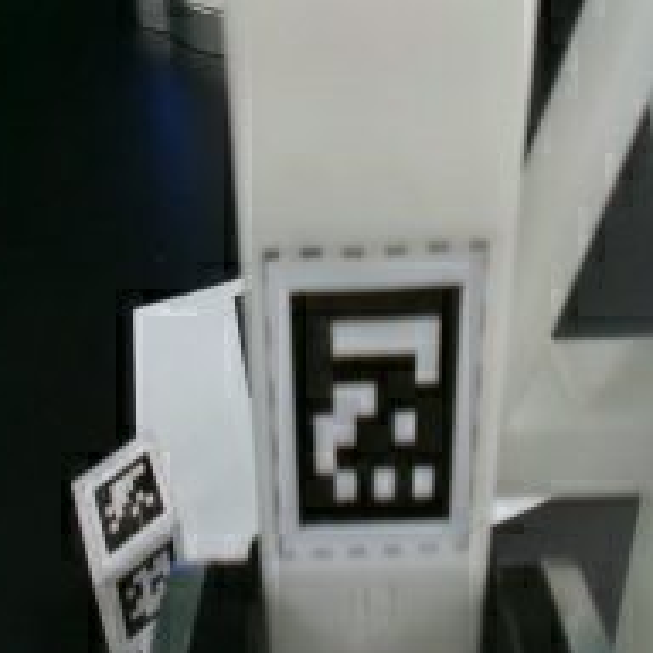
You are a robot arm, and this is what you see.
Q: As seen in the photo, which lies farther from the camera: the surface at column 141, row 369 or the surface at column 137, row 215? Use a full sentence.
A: Given the surface at column 141, row 369 and the surface at column 137, row 215, the farther one from the lens is the surface at column 137, row 215.
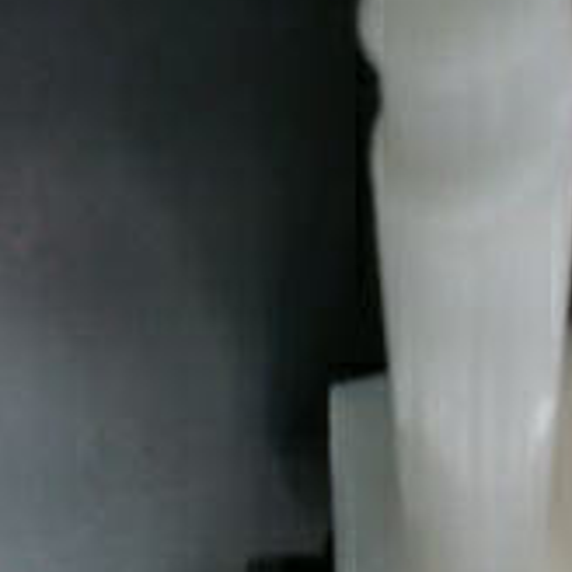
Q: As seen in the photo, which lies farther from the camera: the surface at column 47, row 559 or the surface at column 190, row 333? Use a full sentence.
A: Given the surface at column 47, row 559 and the surface at column 190, row 333, the farther one from the lens is the surface at column 47, row 559.
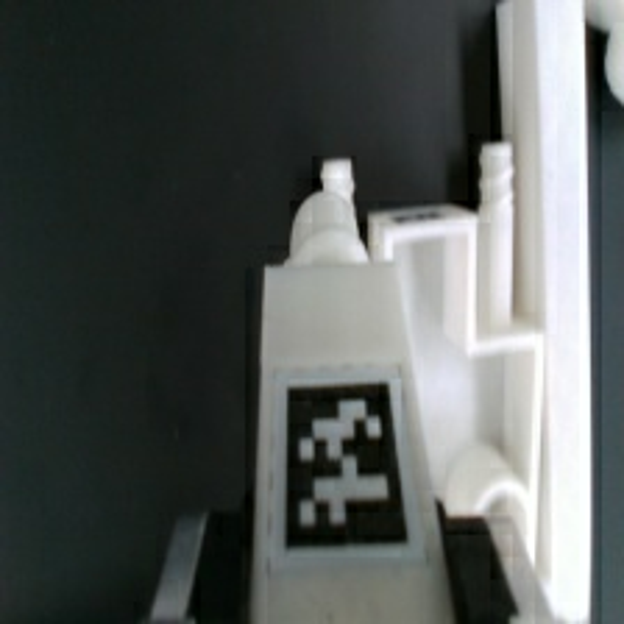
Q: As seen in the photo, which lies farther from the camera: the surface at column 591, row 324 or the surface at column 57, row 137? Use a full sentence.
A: Given the surface at column 591, row 324 and the surface at column 57, row 137, the farther one from the lens is the surface at column 591, row 324.
